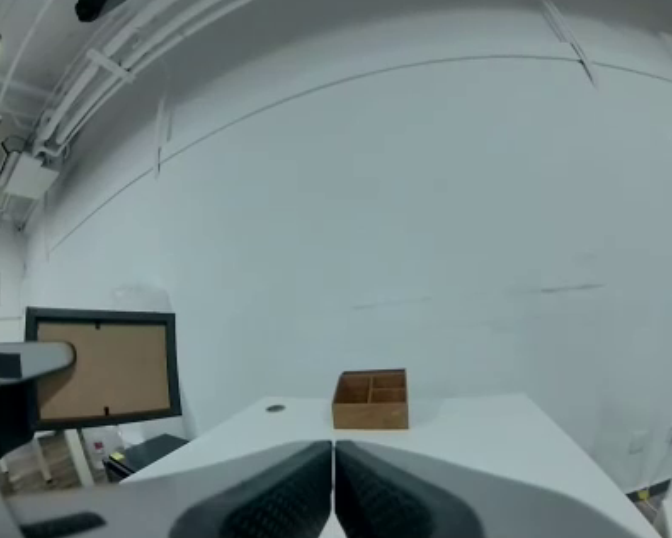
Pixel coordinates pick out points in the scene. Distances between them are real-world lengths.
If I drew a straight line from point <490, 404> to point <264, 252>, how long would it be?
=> 106.0 cm
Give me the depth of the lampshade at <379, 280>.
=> I can't see the lampshade here.
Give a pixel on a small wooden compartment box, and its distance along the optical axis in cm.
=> <370, 397>, 59.9 cm
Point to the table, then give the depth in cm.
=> <492, 443>, 41.8 cm
